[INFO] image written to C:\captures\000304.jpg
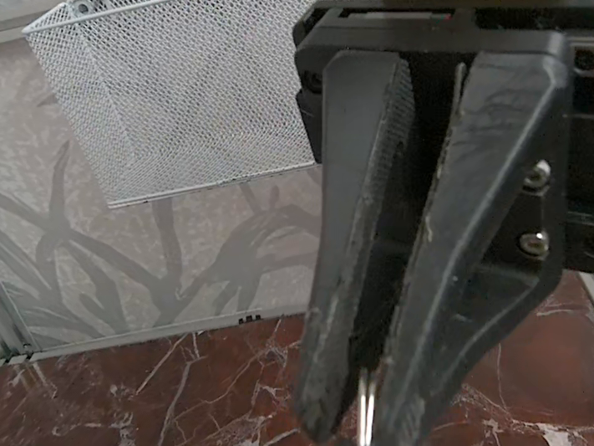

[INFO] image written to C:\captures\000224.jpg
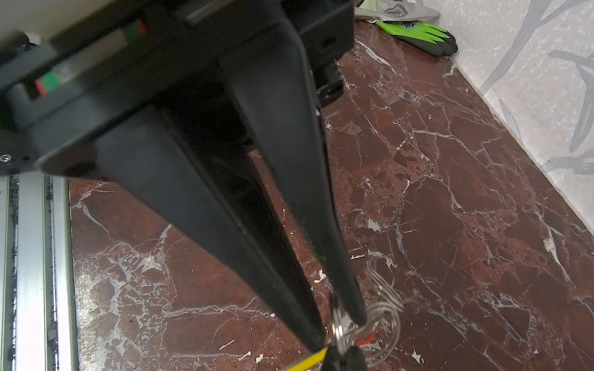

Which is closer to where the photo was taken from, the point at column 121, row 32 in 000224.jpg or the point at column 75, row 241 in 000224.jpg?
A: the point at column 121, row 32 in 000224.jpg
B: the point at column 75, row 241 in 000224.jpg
A

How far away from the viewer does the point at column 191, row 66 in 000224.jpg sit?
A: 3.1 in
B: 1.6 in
A

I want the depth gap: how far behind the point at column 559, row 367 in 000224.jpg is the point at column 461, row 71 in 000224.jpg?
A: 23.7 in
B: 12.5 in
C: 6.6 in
B

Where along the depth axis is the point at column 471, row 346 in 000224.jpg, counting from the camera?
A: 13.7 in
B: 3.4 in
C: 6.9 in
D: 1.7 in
A

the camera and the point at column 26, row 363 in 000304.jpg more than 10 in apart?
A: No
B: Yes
B

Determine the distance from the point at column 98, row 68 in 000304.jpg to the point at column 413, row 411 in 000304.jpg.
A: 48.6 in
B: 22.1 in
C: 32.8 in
B

